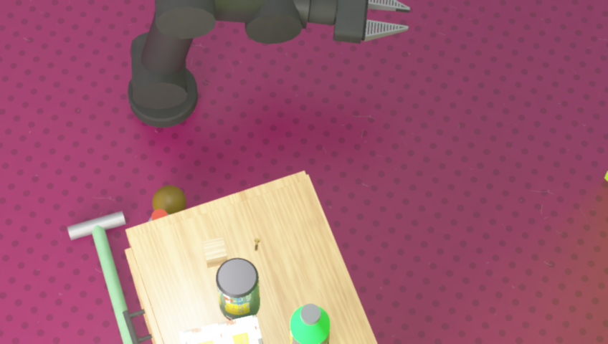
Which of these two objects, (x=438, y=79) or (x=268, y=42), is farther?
(x=438, y=79)

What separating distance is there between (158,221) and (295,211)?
0.741 ft

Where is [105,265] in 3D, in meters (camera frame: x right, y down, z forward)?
(-0.382, 0.180, 2.658)

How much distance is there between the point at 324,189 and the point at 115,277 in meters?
0.448

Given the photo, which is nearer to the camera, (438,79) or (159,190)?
(159,190)

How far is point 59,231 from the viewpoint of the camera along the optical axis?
2714mm

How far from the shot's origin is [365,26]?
262.3cm

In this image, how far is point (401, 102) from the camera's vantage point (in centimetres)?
284.2

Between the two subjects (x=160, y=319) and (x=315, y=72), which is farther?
(x=315, y=72)

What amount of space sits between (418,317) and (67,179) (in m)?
0.749

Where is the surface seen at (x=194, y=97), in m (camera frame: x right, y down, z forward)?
(-0.222, -0.150, 2.806)

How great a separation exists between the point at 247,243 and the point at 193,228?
0.093 m

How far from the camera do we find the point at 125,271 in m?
2.679

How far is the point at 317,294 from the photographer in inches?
88.01

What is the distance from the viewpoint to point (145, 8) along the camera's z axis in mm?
2935

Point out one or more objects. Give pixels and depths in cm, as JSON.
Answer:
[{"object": "can", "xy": [238, 289], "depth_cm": 210.8}, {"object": "block", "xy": [214, 251], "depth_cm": 222.9}]

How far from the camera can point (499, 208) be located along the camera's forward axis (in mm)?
2741

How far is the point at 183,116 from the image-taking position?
9.180 feet
